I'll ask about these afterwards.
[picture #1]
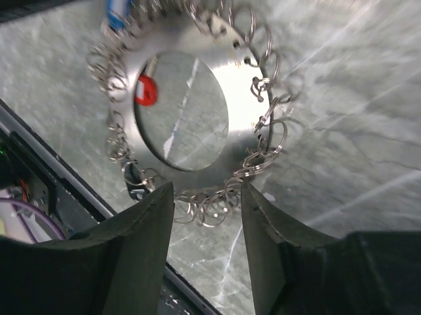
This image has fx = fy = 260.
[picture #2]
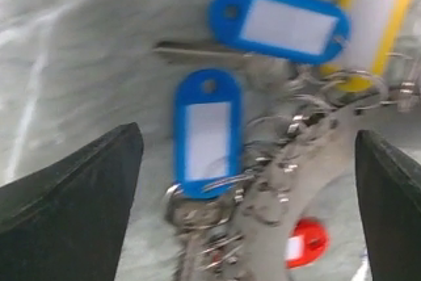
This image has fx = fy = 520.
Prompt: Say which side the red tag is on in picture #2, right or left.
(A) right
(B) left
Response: (A)

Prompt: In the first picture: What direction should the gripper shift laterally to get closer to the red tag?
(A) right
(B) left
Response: (B)

